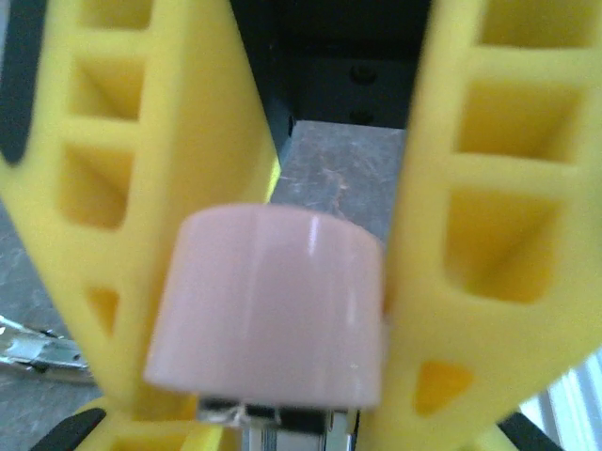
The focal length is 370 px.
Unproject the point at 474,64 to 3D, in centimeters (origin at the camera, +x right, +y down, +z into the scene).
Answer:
(1.7, -1.6, 3.6)

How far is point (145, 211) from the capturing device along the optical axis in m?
0.041

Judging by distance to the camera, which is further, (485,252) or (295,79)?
(295,79)

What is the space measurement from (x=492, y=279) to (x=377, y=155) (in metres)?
0.380

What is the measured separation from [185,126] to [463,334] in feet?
0.126

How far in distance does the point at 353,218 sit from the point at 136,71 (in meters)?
0.309

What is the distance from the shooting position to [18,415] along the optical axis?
22.4 cm

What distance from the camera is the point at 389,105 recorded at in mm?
94

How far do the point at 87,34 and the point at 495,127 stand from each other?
0.157 ft

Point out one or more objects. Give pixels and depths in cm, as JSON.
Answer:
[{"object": "stapler", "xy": [274, 320], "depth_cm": 2.9}]

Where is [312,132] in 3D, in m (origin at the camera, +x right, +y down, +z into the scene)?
(0.019, -0.109, 0.426)

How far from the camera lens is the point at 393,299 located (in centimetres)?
3.7

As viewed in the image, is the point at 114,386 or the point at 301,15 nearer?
the point at 114,386

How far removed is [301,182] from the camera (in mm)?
371

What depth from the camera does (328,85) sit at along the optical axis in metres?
0.091

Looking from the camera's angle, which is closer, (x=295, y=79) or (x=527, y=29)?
(x=527, y=29)

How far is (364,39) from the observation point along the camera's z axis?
0.080 metres

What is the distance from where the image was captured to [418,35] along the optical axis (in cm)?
7.7
